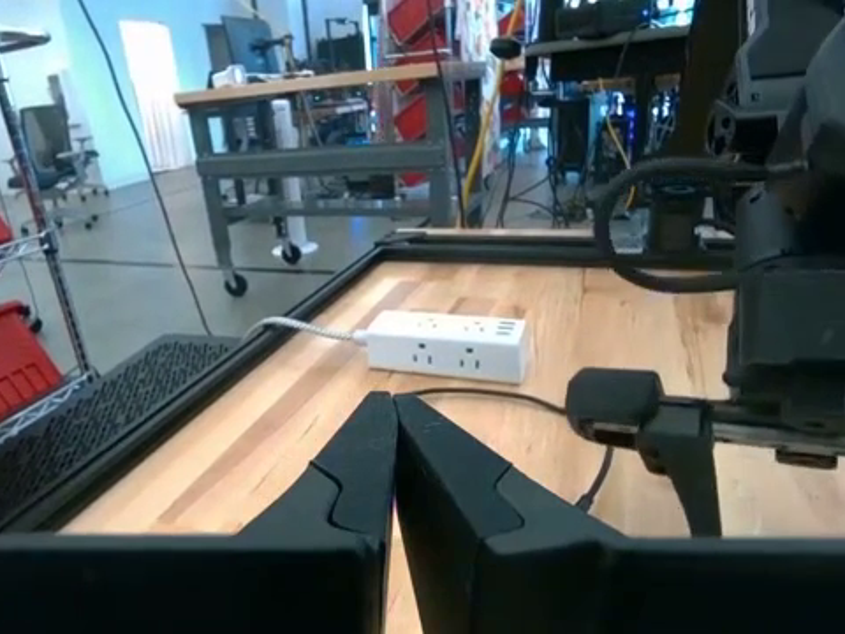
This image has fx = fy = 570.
Input: What distance separates the white power strip from the camera? Answer in millimetres.
Output: 469 millimetres
Input: Is the white power strip leftward or rightward of the gripper?
Output: right
